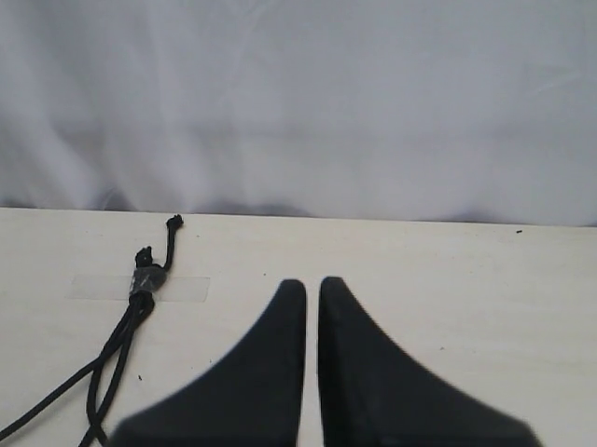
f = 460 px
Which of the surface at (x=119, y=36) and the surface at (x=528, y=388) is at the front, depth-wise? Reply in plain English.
The nearer one is the surface at (x=528, y=388).

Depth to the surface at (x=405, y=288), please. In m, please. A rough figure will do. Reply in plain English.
The surface at (x=405, y=288) sits about 0.46 meters away.

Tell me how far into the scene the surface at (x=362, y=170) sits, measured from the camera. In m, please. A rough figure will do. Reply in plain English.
I'd say 0.50 meters.

